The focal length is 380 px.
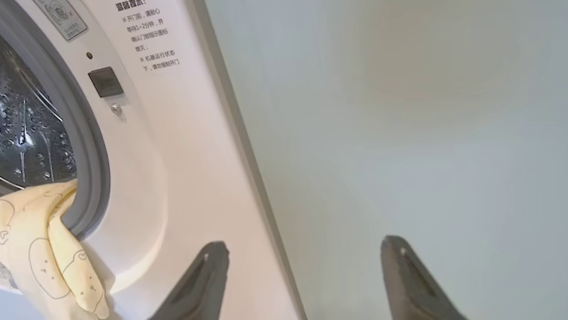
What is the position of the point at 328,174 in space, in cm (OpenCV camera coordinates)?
(3.7, 1.3, 30.5)

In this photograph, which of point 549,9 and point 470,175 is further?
point 470,175

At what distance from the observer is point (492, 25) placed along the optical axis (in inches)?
8.93

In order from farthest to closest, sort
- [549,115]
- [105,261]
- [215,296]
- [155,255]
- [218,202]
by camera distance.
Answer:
[105,261] > [155,255] > [218,202] > [549,115] > [215,296]

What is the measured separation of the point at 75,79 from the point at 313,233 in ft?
0.805

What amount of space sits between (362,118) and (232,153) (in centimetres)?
11.0

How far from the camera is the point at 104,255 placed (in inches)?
17.70

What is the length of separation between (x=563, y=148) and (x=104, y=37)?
1.153 ft

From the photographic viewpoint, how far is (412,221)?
31.4 centimetres

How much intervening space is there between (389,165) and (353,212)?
57 mm

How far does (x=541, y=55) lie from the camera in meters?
0.230

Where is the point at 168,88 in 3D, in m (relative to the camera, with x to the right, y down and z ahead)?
(-0.086, -0.052, 0.291)

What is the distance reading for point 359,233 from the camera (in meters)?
0.333

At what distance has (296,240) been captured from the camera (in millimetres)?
352

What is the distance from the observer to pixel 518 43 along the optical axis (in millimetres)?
229

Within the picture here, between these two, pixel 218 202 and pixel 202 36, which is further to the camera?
pixel 218 202

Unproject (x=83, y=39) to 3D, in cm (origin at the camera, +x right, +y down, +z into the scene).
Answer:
(-15.5, -9.2, 30.5)

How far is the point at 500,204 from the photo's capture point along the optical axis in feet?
0.951

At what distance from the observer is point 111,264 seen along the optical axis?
456 mm

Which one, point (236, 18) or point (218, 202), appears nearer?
point (236, 18)

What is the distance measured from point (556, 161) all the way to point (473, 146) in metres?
0.064

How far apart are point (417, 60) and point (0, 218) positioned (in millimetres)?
494

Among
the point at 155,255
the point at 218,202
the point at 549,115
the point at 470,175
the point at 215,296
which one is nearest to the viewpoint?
the point at 215,296
